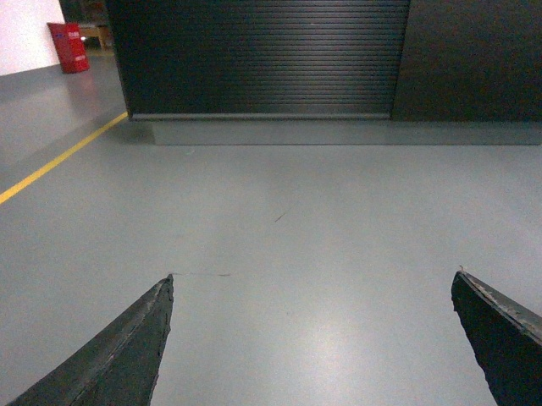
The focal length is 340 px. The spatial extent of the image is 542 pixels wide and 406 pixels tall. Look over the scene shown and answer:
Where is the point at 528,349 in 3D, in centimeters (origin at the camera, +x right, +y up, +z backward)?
(5.3, -2.9, -7.1)

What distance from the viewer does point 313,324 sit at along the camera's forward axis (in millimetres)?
835

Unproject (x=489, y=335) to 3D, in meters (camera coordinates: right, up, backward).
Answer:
(0.051, -0.031, -0.082)

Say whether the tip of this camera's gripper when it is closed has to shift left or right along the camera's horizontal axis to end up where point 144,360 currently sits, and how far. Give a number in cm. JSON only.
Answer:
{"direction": "left", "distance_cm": 4.1}

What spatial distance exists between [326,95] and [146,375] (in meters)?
1.698

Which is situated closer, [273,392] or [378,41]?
[273,392]

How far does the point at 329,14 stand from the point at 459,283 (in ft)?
5.422

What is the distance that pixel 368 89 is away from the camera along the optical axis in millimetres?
1613

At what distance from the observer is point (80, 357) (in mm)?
70

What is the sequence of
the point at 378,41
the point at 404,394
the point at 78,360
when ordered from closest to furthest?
the point at 78,360 < the point at 404,394 < the point at 378,41

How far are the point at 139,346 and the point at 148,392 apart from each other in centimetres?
1.6

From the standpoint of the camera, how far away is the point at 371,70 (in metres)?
1.567

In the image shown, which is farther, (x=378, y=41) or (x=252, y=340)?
(x=378, y=41)

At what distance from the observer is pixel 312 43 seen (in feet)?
5.043

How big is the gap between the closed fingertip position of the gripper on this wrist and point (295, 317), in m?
0.795

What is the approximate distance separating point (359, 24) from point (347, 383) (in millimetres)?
1400

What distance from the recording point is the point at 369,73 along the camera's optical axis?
1569 mm

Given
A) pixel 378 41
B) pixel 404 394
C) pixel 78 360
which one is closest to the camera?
pixel 78 360

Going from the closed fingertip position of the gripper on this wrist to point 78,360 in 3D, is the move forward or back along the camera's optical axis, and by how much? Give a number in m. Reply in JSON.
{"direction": "back", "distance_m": 0.032}

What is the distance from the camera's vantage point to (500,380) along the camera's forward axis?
80mm

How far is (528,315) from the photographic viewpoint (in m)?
0.077

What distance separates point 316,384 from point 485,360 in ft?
2.309

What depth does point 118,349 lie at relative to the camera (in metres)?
0.072

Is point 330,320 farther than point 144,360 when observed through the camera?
Yes

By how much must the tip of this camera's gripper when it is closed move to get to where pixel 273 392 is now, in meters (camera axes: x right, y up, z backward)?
(-0.017, -0.353, -0.595)

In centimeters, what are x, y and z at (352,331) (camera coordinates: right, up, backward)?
(17.7, -29.0, -80.4)

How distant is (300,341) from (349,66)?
1269 mm
